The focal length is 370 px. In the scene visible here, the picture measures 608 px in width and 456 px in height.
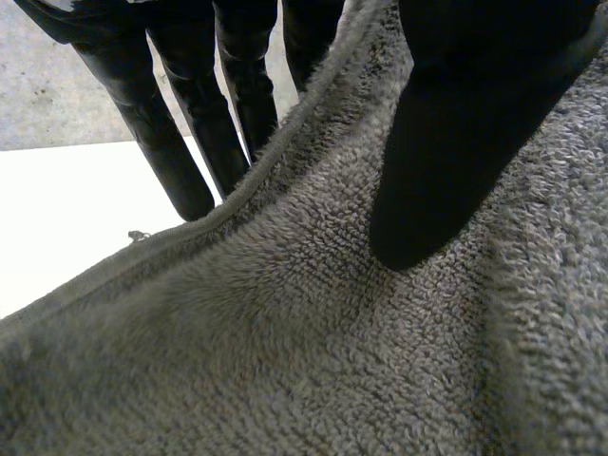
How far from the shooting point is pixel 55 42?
517mm

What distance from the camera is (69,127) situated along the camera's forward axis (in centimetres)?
55.8

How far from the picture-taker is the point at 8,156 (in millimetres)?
469

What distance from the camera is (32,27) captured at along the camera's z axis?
0.493 metres

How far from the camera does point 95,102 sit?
580 mm

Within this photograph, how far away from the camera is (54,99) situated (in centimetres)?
53.3

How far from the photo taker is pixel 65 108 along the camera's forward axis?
0.547 metres

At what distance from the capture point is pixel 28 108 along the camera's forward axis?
20.12 inches
